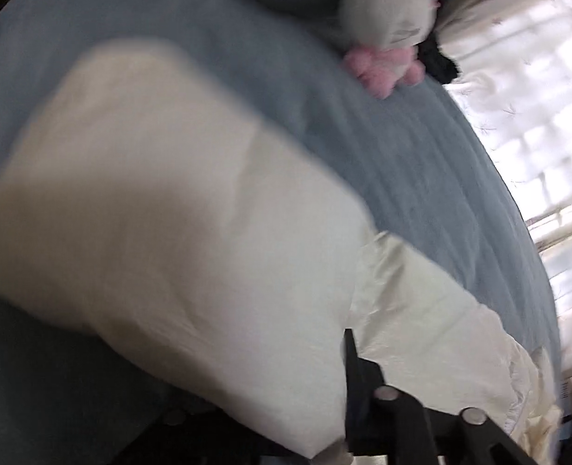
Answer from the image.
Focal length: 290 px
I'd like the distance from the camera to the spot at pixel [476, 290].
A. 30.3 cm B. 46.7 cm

A

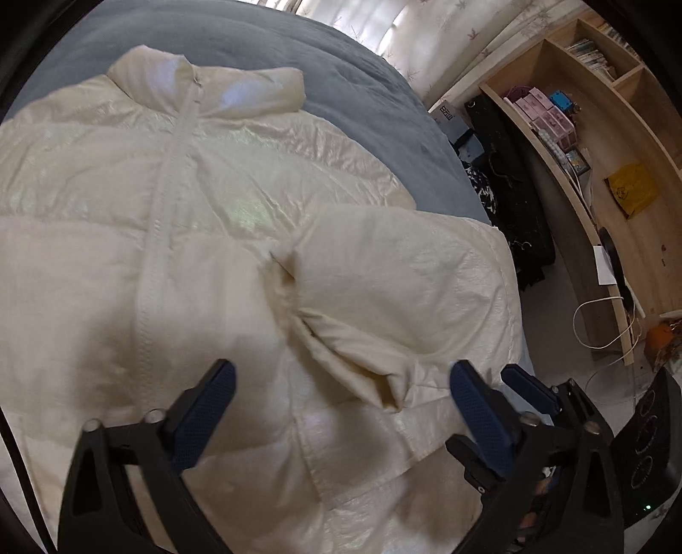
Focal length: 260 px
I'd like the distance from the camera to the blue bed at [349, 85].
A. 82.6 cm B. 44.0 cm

B

